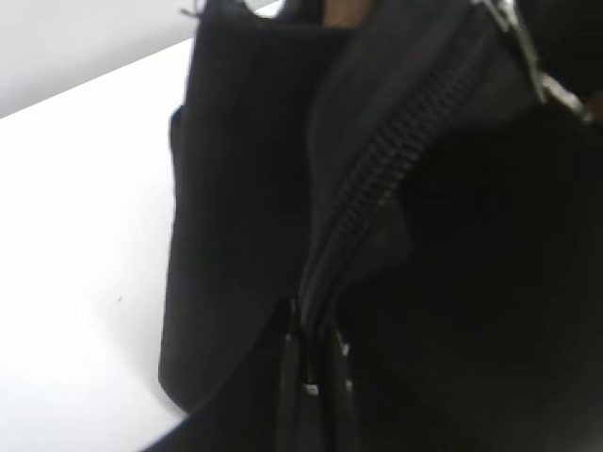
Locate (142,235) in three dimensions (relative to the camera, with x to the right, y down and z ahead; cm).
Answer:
(-8.6, 1.2, 24.5)

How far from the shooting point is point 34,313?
20.8cm

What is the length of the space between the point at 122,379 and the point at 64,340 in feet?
0.104

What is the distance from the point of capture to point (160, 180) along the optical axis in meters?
0.272

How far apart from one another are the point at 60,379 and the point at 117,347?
0.079 feet

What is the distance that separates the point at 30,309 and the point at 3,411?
0.045m

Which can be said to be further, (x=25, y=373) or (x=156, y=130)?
(x=156, y=130)

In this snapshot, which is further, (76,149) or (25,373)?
(76,149)

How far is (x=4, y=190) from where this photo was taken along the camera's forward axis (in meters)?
0.246

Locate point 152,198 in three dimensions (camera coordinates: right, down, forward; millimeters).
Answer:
(-86, -8, 262)

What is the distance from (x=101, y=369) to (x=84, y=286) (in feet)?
0.142

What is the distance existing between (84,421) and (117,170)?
0.455ft

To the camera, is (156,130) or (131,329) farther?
(156,130)

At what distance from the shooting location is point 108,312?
0.708ft

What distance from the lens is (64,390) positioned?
0.190m

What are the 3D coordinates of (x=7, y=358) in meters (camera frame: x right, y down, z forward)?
(-0.123, 0.060, 0.193)

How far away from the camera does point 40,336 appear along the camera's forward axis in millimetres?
202

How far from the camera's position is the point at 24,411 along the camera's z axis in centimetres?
18.2

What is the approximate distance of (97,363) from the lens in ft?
0.652

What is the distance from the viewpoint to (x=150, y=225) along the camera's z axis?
25.0 cm

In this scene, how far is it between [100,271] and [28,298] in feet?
0.103
